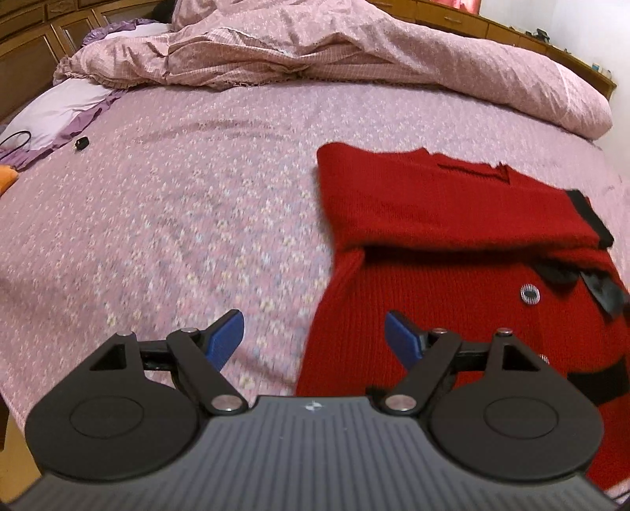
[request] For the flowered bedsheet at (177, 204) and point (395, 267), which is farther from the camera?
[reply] I'd go with the flowered bedsheet at (177, 204).
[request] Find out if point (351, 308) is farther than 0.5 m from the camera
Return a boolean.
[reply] false
